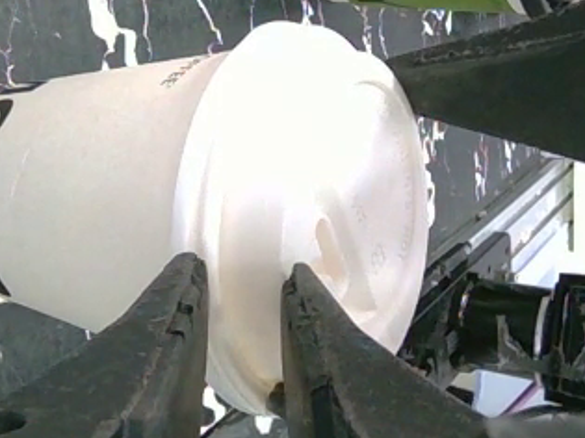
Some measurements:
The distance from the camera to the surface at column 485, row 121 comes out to 198 mm.
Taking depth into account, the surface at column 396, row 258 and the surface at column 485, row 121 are 40 mm apart.
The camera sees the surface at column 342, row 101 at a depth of 175 mm.
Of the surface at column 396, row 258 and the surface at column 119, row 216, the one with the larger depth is the surface at column 396, row 258.
